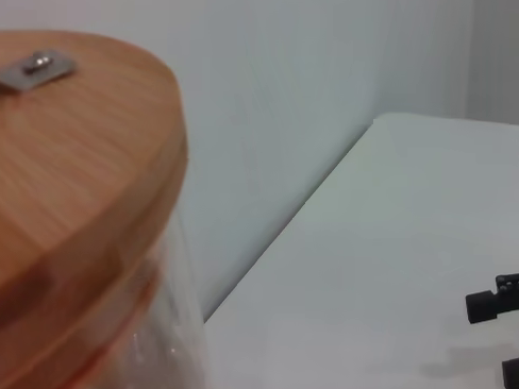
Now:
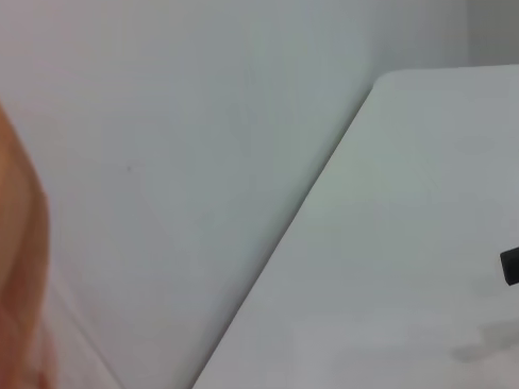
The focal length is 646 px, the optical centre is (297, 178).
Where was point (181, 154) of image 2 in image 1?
[195, 161]
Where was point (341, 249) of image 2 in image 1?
[322, 270]
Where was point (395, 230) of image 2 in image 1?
[372, 260]
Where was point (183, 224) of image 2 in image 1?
[186, 223]
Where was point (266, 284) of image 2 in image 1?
[249, 291]
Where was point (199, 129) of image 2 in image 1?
[214, 141]
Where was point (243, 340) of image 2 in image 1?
[222, 336]
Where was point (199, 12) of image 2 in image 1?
[231, 41]
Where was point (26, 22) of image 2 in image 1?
[93, 26]
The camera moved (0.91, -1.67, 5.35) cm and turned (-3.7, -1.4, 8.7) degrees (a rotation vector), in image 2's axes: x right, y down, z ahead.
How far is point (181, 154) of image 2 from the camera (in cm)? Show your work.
In image 1: (195, 161)
Lens distortion: small
With the camera's turn undone = (195, 161) rotated by (3.7, 1.4, -8.7) degrees = (206, 134)
Disparity in x = 206 − 181 = 25 px
Pixels from centre = 206 − 297 = -91 px
Depth = (focal length × move right − pixels from centre × move ahead) ÷ disparity = (646 × 0.91 − (-91) × 5.35) ÷ 25 = (587.86 − (-486.85)) ÷ 25 = 1074.71 ÷ 25 = 43.0 cm
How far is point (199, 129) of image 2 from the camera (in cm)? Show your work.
In image 1: (214, 141)
Lens distortion: small
With the camera's turn undone = (214, 141) rotated by (3.7, 1.4, -8.7) degrees = (222, 111)
Disparity in x = 222 − 199 = 23 px
Pixels from centre = 222 − 297 = -75 px
Depth = (focal length × move right − pixels from centre × move ahead) ÷ disparity = (646 × 0.91 − (-75) × 5.35) ÷ 23 = (587.86 − (-401.25)) ÷ 23 = 989.11 ÷ 23 = 43.0 cm
